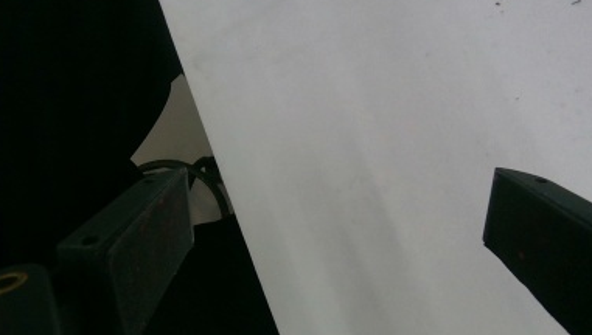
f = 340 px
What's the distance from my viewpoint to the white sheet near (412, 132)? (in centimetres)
Roughly 18.8 cm.
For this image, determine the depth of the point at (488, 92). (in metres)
Roughly 0.184 m.
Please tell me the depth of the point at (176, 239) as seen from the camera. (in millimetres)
Roughly 91 mm.
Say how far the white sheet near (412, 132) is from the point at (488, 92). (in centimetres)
Roughly 4.8 cm.
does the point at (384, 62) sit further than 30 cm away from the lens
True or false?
False.
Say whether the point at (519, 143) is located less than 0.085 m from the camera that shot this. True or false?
False.
